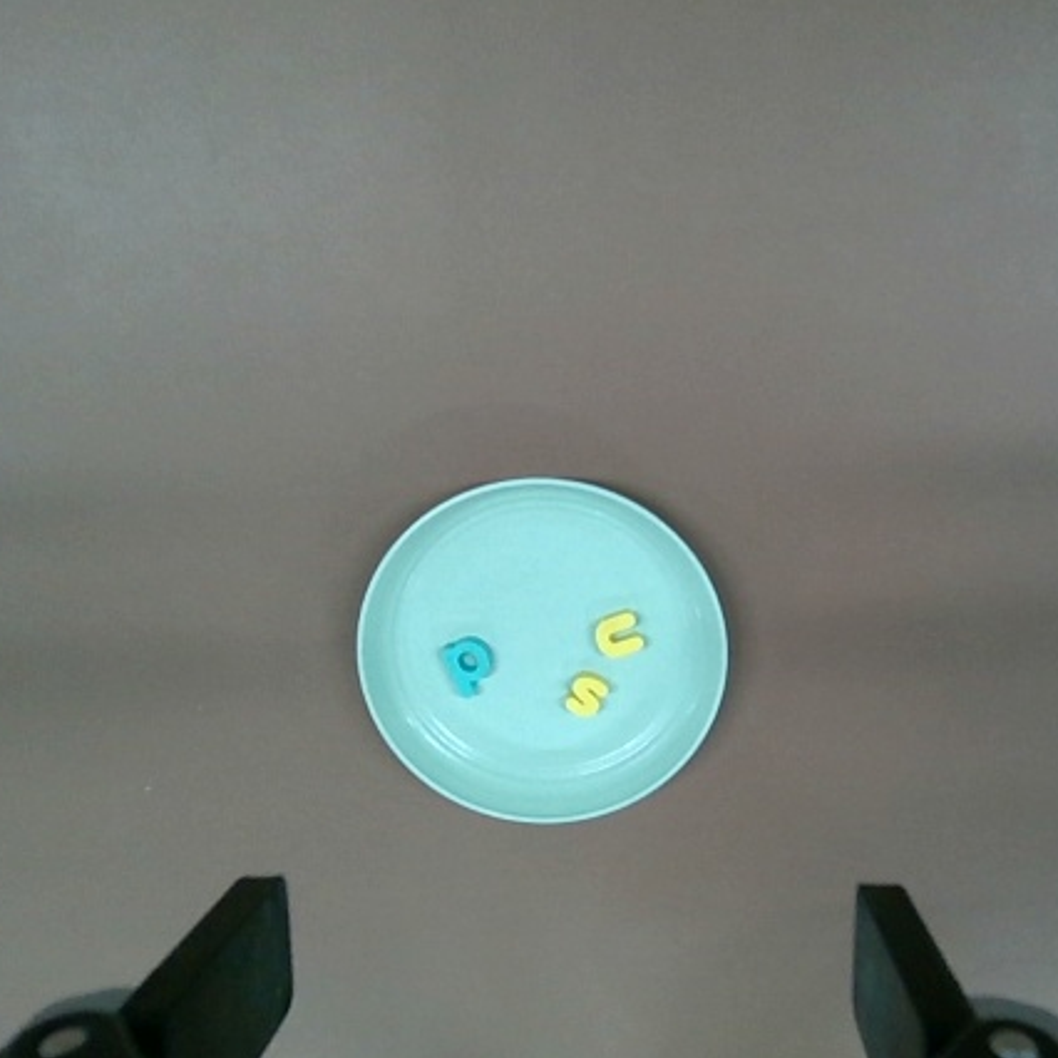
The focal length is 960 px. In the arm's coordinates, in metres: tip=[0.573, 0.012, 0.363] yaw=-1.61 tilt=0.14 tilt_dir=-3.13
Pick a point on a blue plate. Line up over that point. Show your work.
Blue plate: pixel (530, 711)
Going straight down, the gripper lands at: (611, 505)
Error right in the picture ≈ -0.048 m
Error up in the picture ≈ -0.122 m
Picture right, in the arm's axes = (cos(yaw), sin(yaw)) = (cos(-1.61), sin(-1.61)) = (-0.039, -0.999)
Picture up, in the arm's axes = (-sin(yaw), cos(yaw)) = (0.999, -0.039)
Move = error right * picture right + error up * picture up = -0.048 * (-0.039, -0.999) + (-0.122) * (0.999, -0.039) = (-0.120, 0.053) m
New position = tip + move = (0.573, 0.012) + (-0.120, 0.053) = (0.453, 0.065) m
Length of the move = sqrt((-0.120)^2 + 0.053^2) = 0.131 m
Lined up to begin with (within 0.02 m)? 0.131 >= 0.02, so no
